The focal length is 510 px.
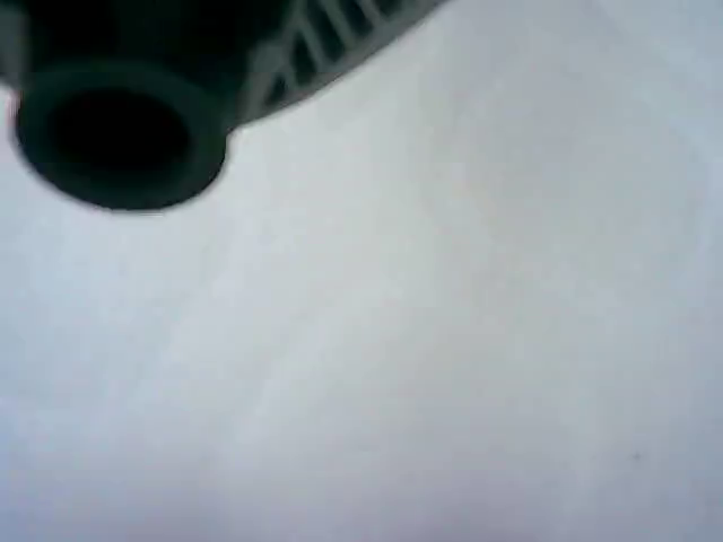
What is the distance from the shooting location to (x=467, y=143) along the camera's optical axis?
0.191 metres

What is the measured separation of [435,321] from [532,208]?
2.39 inches

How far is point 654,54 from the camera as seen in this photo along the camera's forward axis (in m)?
0.181

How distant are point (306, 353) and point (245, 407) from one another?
4.0 centimetres

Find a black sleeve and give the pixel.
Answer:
(119, 142)

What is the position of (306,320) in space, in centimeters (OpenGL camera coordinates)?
(-2.9, -2.1, -21.6)

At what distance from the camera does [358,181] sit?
0.642ft

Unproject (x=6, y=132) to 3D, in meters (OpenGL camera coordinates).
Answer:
(-0.137, 0.052, -0.189)

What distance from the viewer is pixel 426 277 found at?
0.210m

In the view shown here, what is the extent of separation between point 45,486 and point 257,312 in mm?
144

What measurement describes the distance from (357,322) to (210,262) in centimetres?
6.5

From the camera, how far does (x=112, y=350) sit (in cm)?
22.1

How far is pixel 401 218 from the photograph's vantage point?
0.201 metres

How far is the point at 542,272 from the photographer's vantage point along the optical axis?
209 millimetres

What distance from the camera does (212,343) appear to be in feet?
0.722
